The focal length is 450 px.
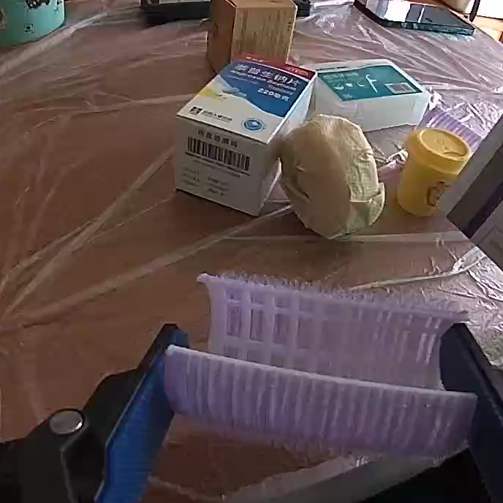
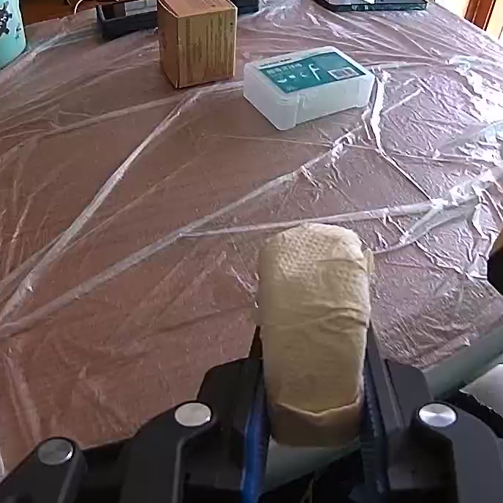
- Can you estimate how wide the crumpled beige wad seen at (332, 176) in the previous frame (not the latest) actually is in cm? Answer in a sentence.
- The crumpled beige wad seen at (332, 176) in the previous frame (not the latest) is approximately 4.5 centimetres in width.
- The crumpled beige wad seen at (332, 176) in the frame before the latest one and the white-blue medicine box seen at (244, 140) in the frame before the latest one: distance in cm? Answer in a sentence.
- The actual distance between the crumpled beige wad seen at (332, 176) in the frame before the latest one and the white-blue medicine box seen at (244, 140) in the frame before the latest one is close to 4.0 centimetres.
